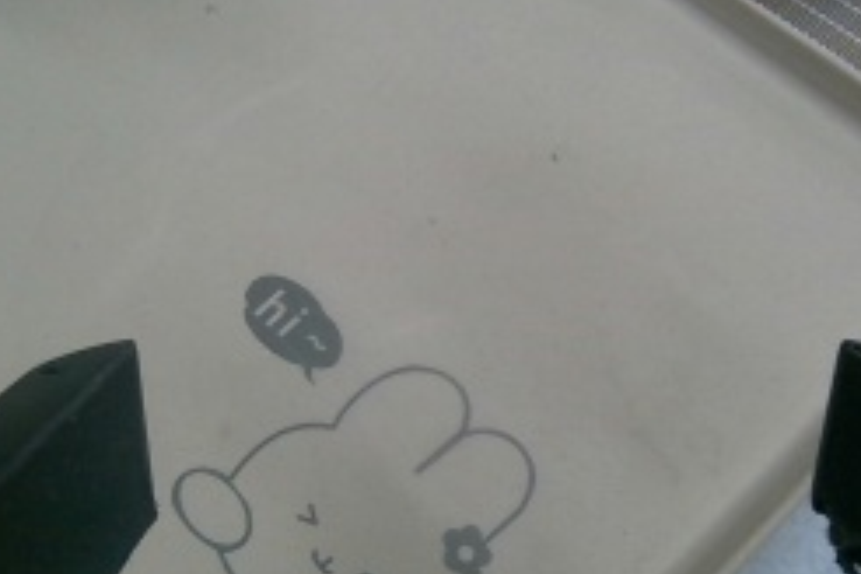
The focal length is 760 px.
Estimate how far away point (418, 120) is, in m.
0.232
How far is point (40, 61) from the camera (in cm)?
23.7
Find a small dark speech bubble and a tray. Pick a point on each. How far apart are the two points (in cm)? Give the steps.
Small dark speech bubble: pixel (285, 320), depth ≈ 19.9 cm
Tray: pixel (488, 215), depth ≈ 21.7 cm
Difference across the image ≈ 6.2 cm
Depth difference = 21.7 - 19.9 = 1.8 cm
Straight-line distance = √(difference across the image² + depth difference²) = √(6.2² + 1.8²) = 6.5 cm
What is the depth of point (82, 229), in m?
0.209
